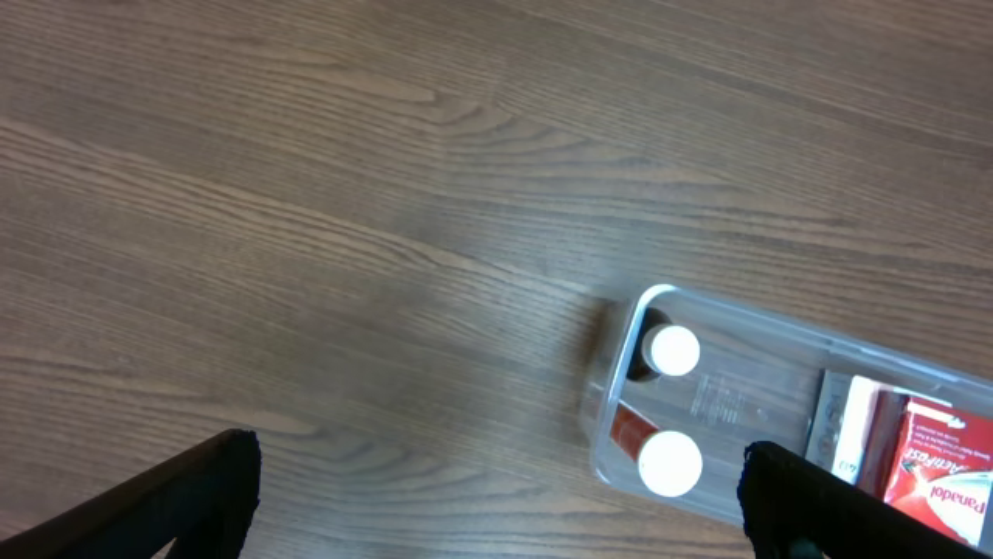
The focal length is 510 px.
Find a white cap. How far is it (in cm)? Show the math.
Position in the image: (671, 458)
Endpoints: (670, 430), (670, 496)
Size in the image = 496 - 430 = 66 px
True size ≈ 3.4 cm
Distance = focal length * true size / size in the image = 510 * 3.4 / 66 = 26.3 cm
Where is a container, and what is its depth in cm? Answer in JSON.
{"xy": [747, 398], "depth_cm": 41.4}
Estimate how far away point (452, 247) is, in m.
0.405
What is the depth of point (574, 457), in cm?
40.3
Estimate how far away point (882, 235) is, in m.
0.429
